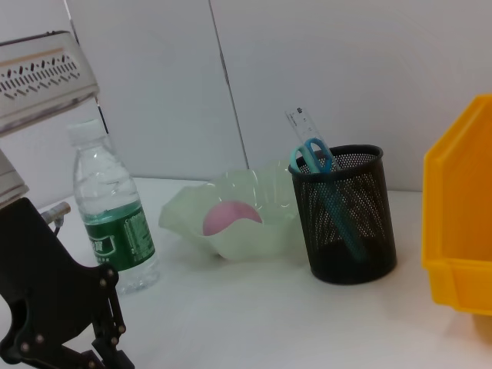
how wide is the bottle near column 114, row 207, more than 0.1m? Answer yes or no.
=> No.
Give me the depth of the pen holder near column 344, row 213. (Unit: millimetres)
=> About 394mm.
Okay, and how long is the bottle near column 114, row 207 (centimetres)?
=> About 17.7cm.
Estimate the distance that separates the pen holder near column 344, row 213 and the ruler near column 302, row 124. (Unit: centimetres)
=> About 10.1cm.
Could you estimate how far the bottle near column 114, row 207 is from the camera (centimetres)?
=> About 46.3cm.
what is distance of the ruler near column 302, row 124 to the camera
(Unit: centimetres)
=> About 44.4cm.
